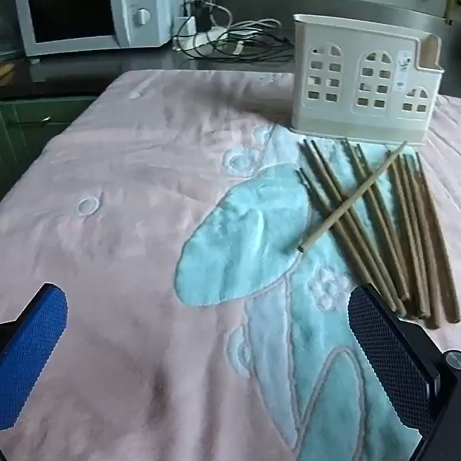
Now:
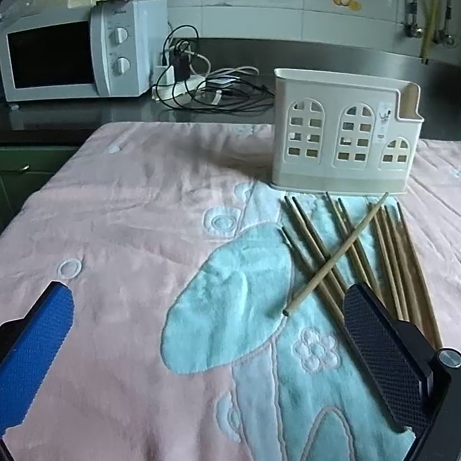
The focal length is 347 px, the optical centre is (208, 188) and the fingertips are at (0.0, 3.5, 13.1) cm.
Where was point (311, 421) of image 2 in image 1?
[322, 361]
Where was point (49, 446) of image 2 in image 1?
[60, 379]
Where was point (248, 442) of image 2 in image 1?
[258, 379]
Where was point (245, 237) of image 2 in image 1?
[263, 176]
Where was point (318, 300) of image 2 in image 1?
[334, 239]
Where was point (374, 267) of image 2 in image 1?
[391, 211]
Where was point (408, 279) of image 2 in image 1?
[425, 226]
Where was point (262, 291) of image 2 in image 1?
[278, 228]
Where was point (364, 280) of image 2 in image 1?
[380, 224]
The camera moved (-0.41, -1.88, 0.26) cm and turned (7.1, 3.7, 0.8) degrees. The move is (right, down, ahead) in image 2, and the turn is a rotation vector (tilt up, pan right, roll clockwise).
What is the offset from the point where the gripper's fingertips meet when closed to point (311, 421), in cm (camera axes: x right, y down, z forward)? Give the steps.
Match in image 1: (322, 361)
Lens distortion: too large to triangulate
Depth ≈ 18.5 cm
Right of the camera ≈ 6.8 cm
Down from the camera ≈ 15.5 cm
Offset = (right, down, depth) - fingertips = (6.8, 15.5, 18.5) - (0.0, 3.5, 13.1) = (6.8, 12.0, 5.4) cm
Between the fingers? no
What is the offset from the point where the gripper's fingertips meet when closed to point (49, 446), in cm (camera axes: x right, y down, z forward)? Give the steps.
Match in image 1: (60, 379)
Lens distortion: too large to triangulate
Depth ≈ 16.0 cm
Right of the camera ≈ -10.3 cm
Down from the camera ≈ 16.7 cm
Offset = (right, down, depth) - fingertips = (-10.3, 16.7, 16.0) - (0.0, 3.5, 13.1) = (-10.3, 13.2, 2.9) cm
Between the fingers? no
